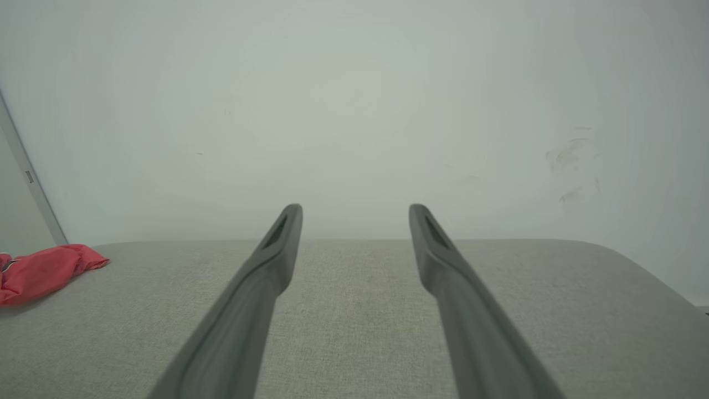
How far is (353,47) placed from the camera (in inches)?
21.52

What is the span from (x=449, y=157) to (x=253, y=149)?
454mm

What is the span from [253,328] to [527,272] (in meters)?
0.414

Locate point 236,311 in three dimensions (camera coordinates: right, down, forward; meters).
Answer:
(-0.029, 0.029, 0.066)

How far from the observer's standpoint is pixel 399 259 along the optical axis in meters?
0.426

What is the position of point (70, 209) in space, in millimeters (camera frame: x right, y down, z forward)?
(-893, 39, 816)

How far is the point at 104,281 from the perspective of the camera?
43.2 centimetres

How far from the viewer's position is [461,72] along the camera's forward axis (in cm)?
53.1

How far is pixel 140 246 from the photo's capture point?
0.576 metres

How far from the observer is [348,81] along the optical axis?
56.9 cm

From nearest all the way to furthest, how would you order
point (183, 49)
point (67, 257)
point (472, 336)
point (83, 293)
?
point (472, 336), point (83, 293), point (67, 257), point (183, 49)

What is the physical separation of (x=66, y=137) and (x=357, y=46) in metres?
0.848

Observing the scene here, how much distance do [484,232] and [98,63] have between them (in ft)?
3.374

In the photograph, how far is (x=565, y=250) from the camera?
0.421 meters

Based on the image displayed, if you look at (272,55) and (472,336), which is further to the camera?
(272,55)

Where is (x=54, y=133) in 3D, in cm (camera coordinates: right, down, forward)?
(-85.2, -18.0, 72.8)

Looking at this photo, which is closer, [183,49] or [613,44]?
[613,44]

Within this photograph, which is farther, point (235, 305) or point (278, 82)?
point (278, 82)

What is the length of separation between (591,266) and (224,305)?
19.44 inches

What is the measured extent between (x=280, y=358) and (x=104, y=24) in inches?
33.03

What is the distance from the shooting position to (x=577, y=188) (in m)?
0.566

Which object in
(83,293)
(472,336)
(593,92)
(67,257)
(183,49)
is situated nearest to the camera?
(472,336)

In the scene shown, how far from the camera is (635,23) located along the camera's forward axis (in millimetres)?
455
